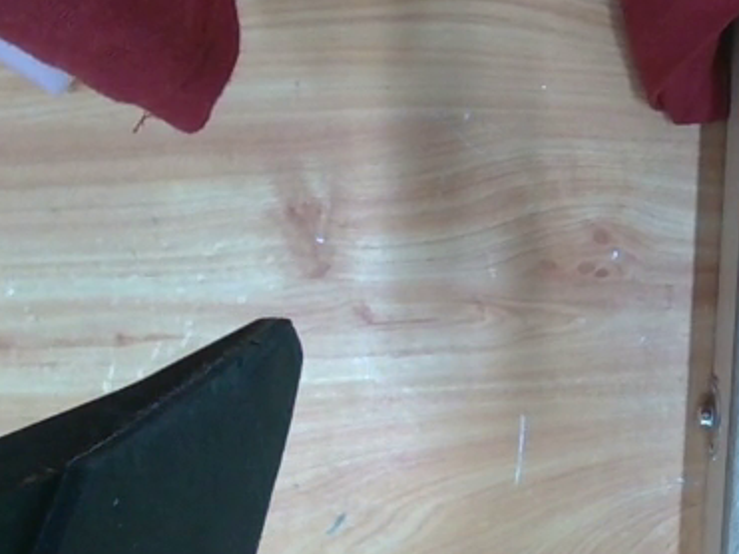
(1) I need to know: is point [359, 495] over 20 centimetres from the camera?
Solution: Yes.
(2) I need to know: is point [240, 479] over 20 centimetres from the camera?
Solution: No.
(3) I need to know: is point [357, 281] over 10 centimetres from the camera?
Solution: Yes.
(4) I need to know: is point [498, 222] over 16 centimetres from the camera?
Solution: Yes.
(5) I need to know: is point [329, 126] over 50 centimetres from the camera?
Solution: No.
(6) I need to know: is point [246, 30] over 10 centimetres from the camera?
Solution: Yes.
